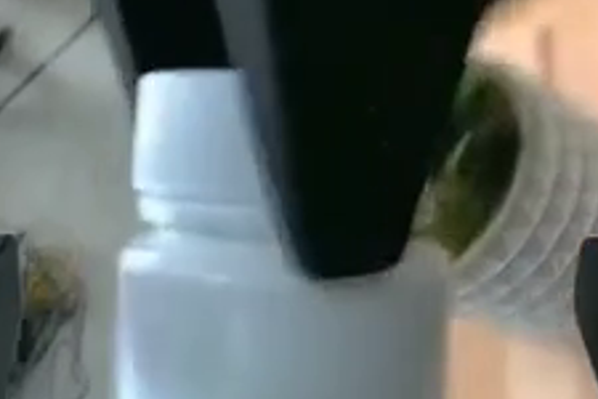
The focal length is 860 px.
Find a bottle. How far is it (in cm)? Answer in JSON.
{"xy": [280, 365], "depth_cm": 8.9}
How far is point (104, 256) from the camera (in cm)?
297.1
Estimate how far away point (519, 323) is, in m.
0.45
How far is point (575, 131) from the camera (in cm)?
42.5
